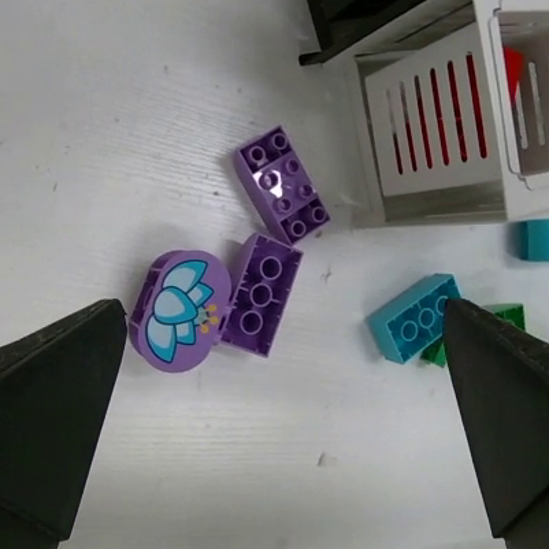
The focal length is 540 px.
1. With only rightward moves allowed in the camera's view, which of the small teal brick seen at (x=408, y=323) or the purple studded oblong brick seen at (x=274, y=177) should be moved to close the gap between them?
the purple studded oblong brick
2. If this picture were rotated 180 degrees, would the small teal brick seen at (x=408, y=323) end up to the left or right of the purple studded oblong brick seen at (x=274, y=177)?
left
